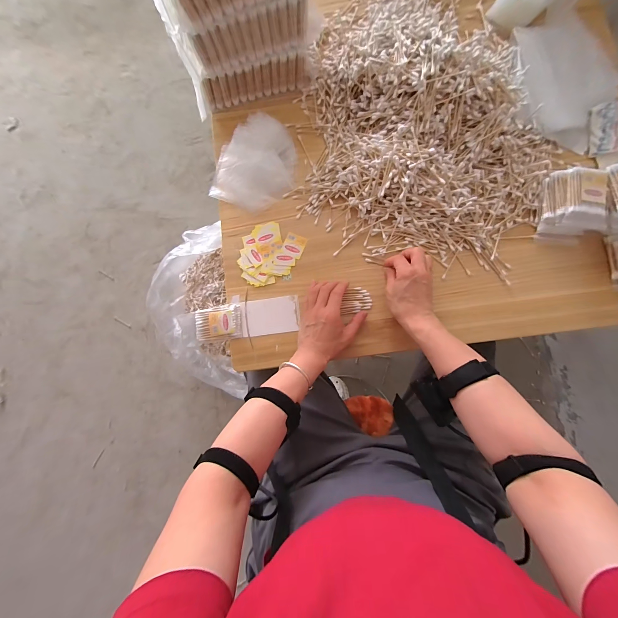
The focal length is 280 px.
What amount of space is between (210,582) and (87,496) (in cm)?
118.3

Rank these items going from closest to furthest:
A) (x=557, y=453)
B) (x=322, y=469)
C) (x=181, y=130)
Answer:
1. (x=557, y=453)
2. (x=322, y=469)
3. (x=181, y=130)

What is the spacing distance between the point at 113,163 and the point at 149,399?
1.014 metres

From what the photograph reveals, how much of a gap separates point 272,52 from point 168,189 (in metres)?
0.823

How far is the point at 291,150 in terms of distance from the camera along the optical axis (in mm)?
504

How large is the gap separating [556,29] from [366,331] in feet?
1.954

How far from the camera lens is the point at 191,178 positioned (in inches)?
44.20

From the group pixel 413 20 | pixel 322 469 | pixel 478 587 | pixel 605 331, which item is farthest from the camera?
pixel 605 331

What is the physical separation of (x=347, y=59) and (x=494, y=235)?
39.0 cm

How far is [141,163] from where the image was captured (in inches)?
45.51

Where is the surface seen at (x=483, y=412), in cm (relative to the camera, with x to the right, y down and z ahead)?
(19.5, 11.6, 30.9)

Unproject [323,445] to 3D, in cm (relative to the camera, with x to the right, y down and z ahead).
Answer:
(2.2, 20.6, 41.8)

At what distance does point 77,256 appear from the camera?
1156 millimetres

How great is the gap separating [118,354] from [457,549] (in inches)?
47.31

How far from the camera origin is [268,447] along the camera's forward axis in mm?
332

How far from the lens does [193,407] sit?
100.2 centimetres

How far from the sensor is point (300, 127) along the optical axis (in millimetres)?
520

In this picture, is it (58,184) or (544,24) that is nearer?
(544,24)

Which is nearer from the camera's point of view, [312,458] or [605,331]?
[312,458]

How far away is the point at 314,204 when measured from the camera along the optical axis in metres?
0.486

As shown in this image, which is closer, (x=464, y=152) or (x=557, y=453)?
(x=557, y=453)

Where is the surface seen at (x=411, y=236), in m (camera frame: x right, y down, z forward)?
(0.172, -0.123, 0.465)

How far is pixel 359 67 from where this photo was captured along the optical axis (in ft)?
1.507
